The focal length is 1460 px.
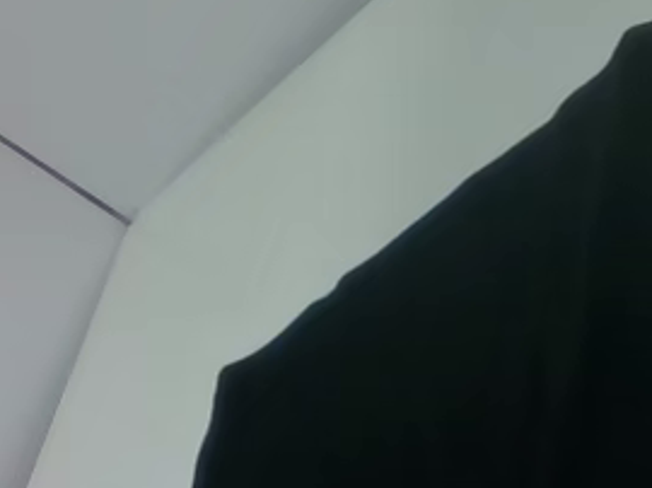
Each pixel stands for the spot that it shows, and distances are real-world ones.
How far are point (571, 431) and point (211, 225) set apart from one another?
22.43 inches

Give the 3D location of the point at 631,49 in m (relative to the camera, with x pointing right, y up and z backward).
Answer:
(0.136, 0.087, -0.649)

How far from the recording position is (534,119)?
0.713 metres

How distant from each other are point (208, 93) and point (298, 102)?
0.113 m

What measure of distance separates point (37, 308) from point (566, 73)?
0.606 meters

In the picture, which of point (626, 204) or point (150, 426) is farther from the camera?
point (150, 426)

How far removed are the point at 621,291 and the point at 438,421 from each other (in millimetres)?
112

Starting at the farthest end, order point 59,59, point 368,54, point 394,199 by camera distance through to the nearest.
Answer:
point 59,59, point 368,54, point 394,199

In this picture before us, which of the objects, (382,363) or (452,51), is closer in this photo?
(382,363)

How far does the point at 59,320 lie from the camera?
3.925 ft

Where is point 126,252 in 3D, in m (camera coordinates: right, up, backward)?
(-0.163, -0.008, -1.233)

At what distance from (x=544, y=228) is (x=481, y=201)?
0.074 m

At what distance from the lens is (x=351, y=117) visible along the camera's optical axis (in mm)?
939

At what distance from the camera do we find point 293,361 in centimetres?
79.4

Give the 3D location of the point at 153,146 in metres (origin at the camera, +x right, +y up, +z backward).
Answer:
(-0.136, 0.077, -1.196)

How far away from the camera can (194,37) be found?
3.581 ft

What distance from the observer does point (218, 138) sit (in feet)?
3.865

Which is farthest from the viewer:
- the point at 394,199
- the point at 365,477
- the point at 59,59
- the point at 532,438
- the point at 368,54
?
the point at 59,59

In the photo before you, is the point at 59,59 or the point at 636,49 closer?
the point at 636,49

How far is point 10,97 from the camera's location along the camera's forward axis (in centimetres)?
117.9

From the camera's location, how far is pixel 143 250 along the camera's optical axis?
1196 millimetres

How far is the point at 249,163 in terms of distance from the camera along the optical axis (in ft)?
3.539

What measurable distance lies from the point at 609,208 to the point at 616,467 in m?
0.133
